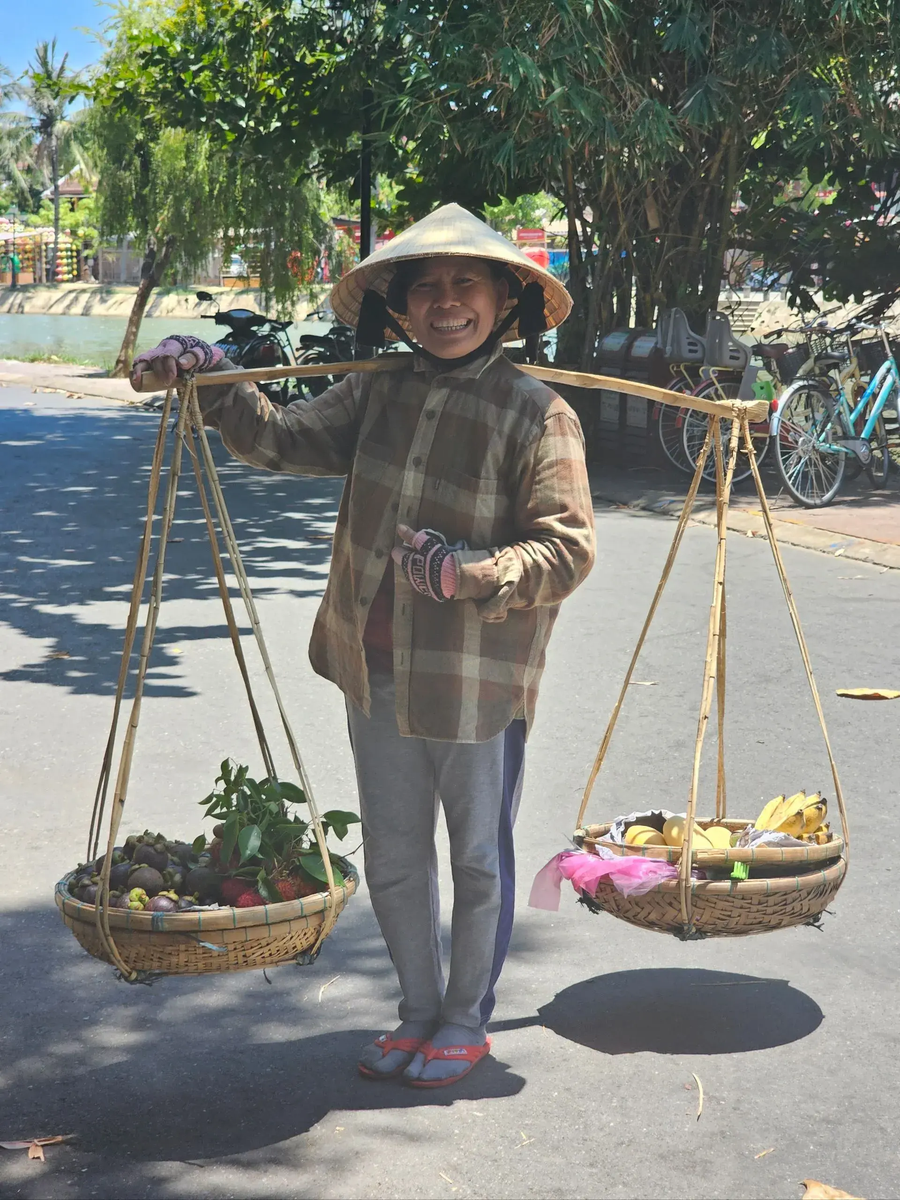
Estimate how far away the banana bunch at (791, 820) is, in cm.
329.1
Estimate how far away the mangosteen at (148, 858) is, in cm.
290.8
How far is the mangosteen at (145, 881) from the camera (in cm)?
280.1
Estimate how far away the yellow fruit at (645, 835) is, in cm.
332.2
